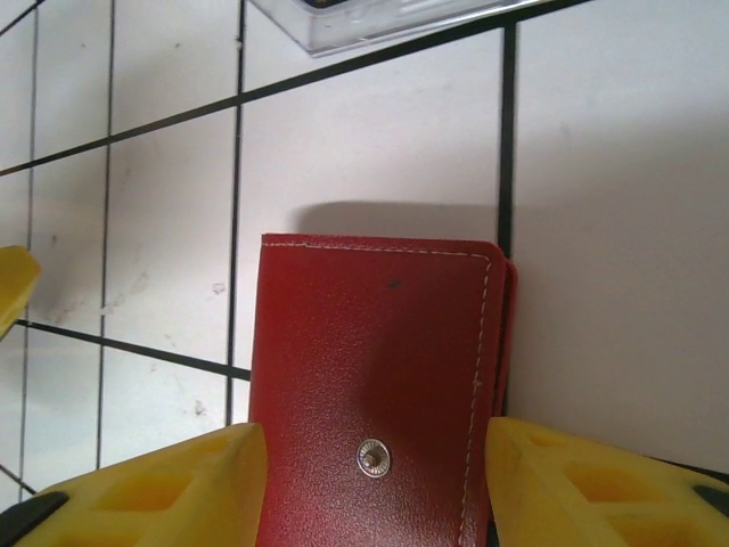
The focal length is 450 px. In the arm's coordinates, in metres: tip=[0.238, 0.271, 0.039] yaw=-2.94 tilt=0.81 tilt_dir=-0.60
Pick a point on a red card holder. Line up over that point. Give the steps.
Red card holder: pixel (376, 342)
Spot straight below the gripper: (393, 436)
Offset right in the image ≈ -0.004 m
Offset up in the image ≈ 0.021 m
Image right, in the arm's axes = (cos(yaw), sin(yaw)) = (cos(-2.94), sin(-2.94)) = (-0.980, -0.200)
Image up, in the arm's axes = (-sin(yaw), cos(yaw)) = (0.200, -0.980)
Move = offset right × image right + offset up × image up = -0.004 × (-0.980, -0.200) + 0.021 × (0.200, -0.980) = (0.008, -0.020) m
Target = tip + move = (0.238, 0.271) + (0.008, -0.020) = (0.246, 0.251) m
Distance to move = √(0.008² + (-0.020)²) = 0.022 m
Lined up to begin with (within 0.02 m)? 0.022 ≥ 0.02, so no
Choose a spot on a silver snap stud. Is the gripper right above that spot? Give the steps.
Silver snap stud: pixel (373, 458)
Spot straight below the gripper: (393, 436)
Offset right in the image ≈ -0.005 m
Offset up in the image ≈ -0.005 m
Image right, in the arm's axes = (cos(yaw), sin(yaw)) = (cos(-2.94), sin(-2.94)) = (-0.980, -0.200)
Image up, in the arm's axes = (-sin(yaw), cos(yaw)) = (0.200, -0.980)
Move = offset right × image right + offset up × image up = -0.005 × (-0.980, -0.200) + (-0.005) × (0.200, -0.980) = (0.004, 0.006) m
Target = tip + move = (0.238, 0.271) + (0.004, 0.006) = (0.242, 0.277) m
Distance to move = √(0.004² + 0.006²) = 0.007 m
Lined up (within 0.02 m)? 0.007 < 0.02, so yes
